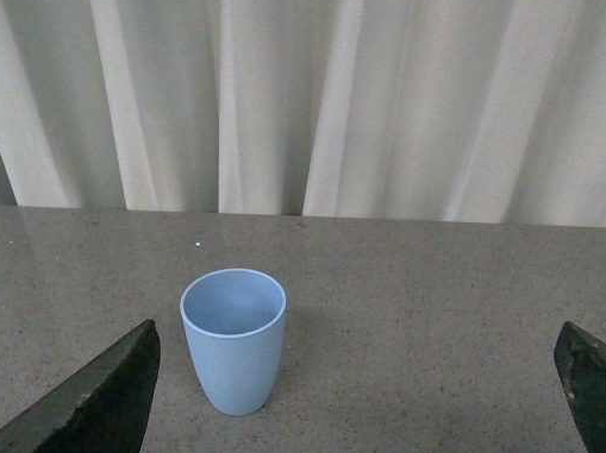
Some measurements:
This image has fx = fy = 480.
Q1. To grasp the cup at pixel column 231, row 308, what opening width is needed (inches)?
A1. Roughly 2.6 inches

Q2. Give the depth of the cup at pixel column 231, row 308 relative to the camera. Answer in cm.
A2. Roughly 40.2 centimeters

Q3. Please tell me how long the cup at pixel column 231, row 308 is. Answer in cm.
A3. Roughly 11.7 centimeters

